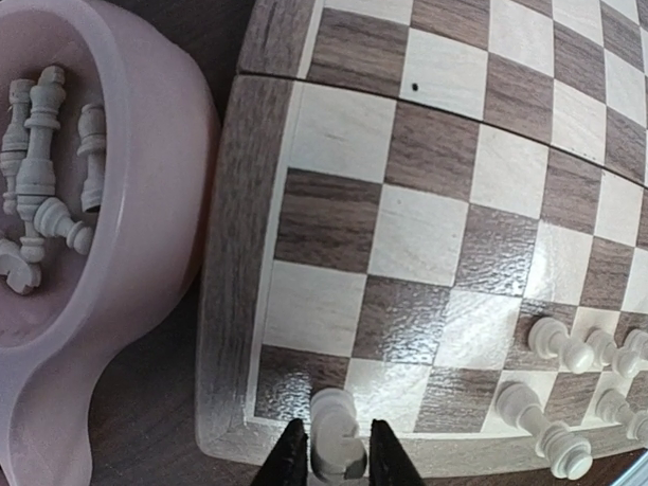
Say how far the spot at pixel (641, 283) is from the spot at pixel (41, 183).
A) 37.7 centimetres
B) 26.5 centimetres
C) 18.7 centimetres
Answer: B
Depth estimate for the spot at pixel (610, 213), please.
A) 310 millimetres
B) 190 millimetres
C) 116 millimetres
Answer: C
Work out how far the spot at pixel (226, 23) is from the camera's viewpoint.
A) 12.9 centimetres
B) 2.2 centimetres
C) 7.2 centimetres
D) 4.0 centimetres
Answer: A
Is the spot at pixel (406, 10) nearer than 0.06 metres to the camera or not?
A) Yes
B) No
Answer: B
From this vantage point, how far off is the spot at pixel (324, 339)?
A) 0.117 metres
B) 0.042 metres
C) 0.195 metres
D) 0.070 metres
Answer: A
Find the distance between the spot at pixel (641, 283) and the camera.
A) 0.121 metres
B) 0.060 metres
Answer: A
